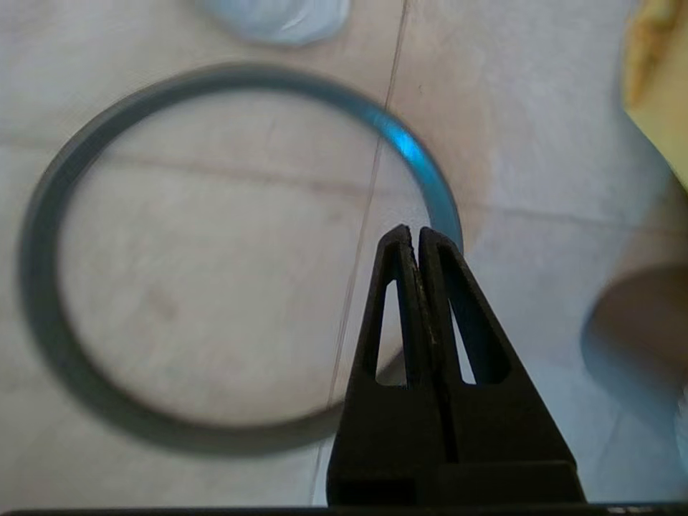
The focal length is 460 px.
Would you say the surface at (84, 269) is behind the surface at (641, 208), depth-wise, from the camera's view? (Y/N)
N
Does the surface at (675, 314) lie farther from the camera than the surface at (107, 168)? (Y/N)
Y
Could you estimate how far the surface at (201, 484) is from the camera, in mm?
350
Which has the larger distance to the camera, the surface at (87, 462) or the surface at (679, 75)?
surface at (87, 462)
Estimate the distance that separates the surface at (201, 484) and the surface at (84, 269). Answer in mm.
184
